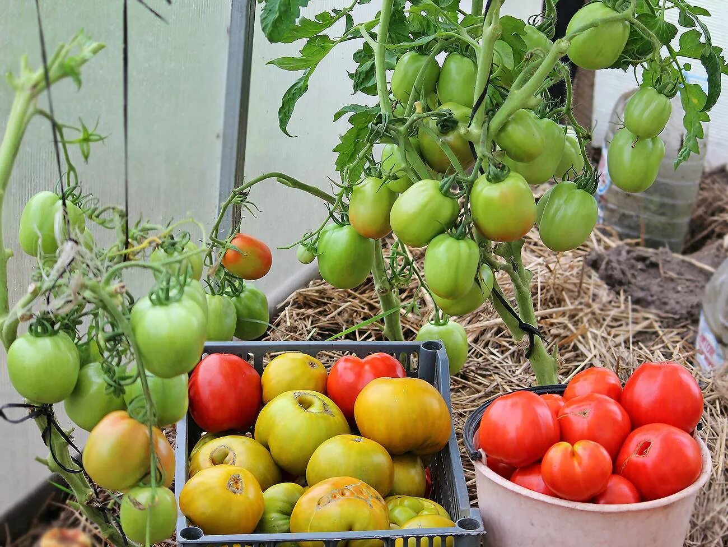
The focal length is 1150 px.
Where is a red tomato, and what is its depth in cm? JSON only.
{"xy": [663, 396], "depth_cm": 113.4}
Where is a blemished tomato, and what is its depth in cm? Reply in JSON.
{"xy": [403, 416], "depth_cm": 113.5}
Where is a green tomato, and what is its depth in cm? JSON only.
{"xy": [169, 335], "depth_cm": 80.4}
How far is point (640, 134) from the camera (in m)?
1.13
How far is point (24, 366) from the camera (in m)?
0.84
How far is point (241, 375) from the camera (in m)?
1.23
